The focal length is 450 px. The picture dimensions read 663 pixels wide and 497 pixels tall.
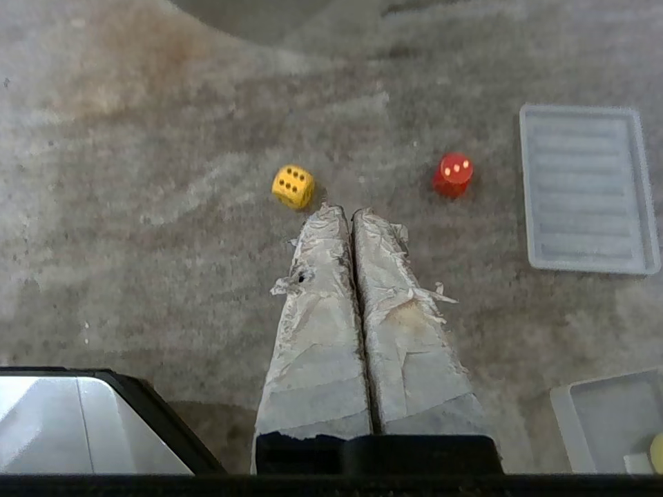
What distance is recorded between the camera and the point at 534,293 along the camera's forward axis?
0.654 meters

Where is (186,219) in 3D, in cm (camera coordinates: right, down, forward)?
(-23.1, -4.5, 69.4)

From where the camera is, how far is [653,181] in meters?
0.700

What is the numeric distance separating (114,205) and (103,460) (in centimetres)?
44.3

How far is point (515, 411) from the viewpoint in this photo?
611mm

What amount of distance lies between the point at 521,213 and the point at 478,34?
0.335m

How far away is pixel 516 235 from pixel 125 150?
644mm

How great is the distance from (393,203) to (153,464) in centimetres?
48.0

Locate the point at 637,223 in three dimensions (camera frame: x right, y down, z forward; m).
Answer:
(0.455, -0.037, 0.678)

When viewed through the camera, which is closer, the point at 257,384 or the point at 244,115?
the point at 257,384

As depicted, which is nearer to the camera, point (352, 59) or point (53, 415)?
point (53, 415)

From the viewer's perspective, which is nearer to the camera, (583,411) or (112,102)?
(583,411)

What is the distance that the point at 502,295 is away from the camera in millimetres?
654

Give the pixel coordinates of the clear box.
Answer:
(599, 407)

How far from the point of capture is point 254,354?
2.086 feet

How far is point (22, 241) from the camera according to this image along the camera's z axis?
68.9 centimetres

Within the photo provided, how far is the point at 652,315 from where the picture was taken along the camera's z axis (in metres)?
0.644

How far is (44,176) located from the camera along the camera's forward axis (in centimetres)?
72.0
